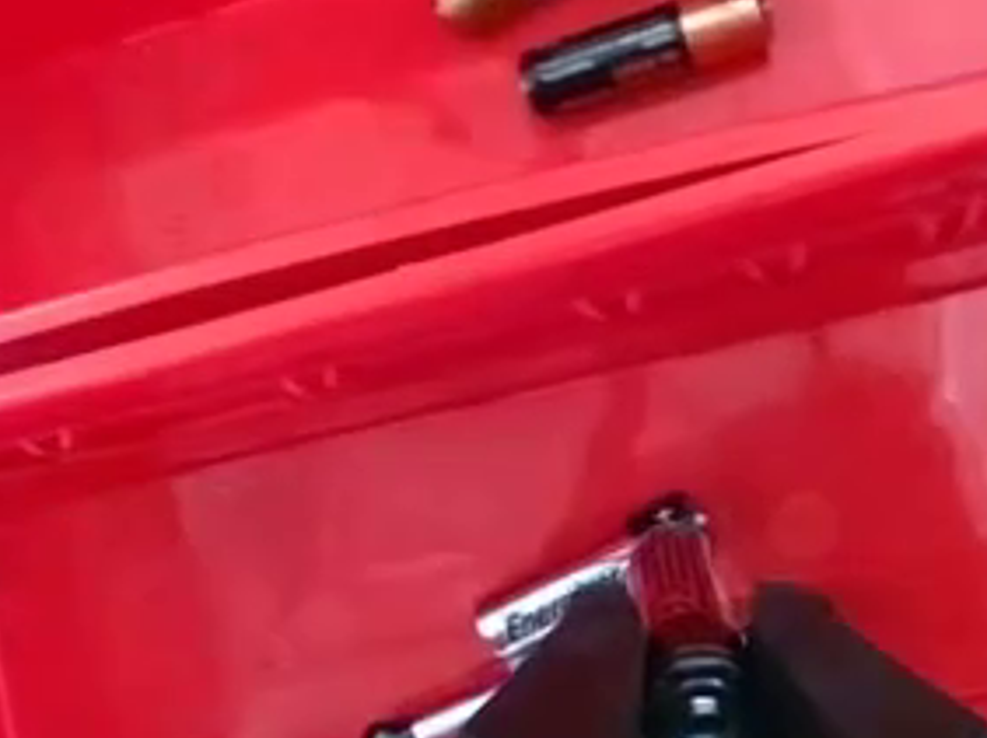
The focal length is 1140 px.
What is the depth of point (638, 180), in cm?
13.1
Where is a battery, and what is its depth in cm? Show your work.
Pixel: (694, 36)
Opposite edges: (524, 81), (768, 17)
Size in the image = sqrt((768 - 524)^2 + (81 - 17)^2) = 252 px
Actual size: about 4.9 cm
Depth = focal length * actual size / size in the image = 1140 * 4.9 / 252 = 22.2 cm
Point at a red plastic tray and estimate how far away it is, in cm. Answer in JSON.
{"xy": [89, 341], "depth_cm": 15.2}
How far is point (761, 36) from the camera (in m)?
0.22
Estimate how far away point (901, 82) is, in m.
0.22
